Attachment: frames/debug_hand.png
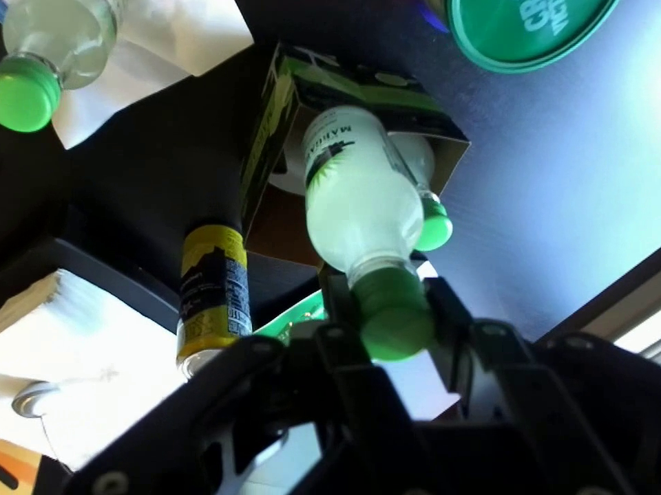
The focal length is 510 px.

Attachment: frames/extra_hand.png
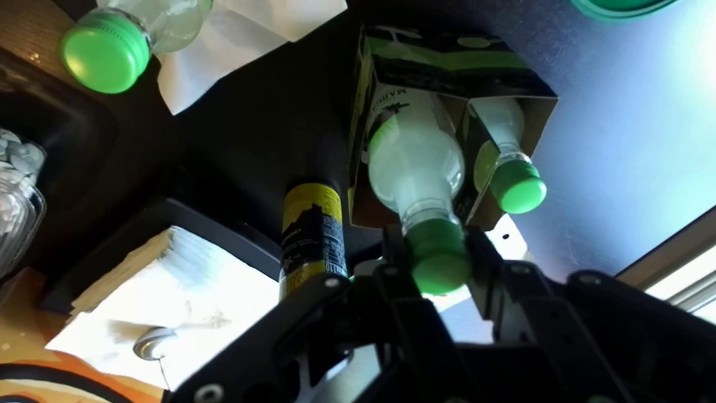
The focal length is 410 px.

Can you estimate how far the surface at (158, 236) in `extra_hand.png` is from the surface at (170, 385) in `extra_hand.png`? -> The distance separating the surface at (170, 385) in `extra_hand.png` and the surface at (158, 236) in `extra_hand.png` is roughly 16.1 cm.
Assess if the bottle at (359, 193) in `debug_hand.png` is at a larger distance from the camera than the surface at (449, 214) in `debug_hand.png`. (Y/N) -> N
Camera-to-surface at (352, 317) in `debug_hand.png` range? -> The image puts the surface at (352, 317) in `debug_hand.png` at a depth of 14.5 cm.
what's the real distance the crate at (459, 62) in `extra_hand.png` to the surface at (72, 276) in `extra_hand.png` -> From the crate at (459, 62) in `extra_hand.png` to the surface at (72, 276) in `extra_hand.png` it is 41.1 cm.
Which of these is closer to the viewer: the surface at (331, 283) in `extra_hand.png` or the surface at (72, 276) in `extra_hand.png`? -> In the depth comparison of the surface at (331, 283) in `extra_hand.png` and the surface at (72, 276) in `extra_hand.png`, the closer one is the surface at (331, 283) in `extra_hand.png`.
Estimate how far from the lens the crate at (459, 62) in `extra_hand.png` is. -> The z-distance from the camera to the crate at (459, 62) in `extra_hand.png` is 26.9 cm.
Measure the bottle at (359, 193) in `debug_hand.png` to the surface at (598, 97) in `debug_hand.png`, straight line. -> The actual distance between the bottle at (359, 193) in `debug_hand.png` and the surface at (598, 97) in `debug_hand.png` is close to 34.5 cm.
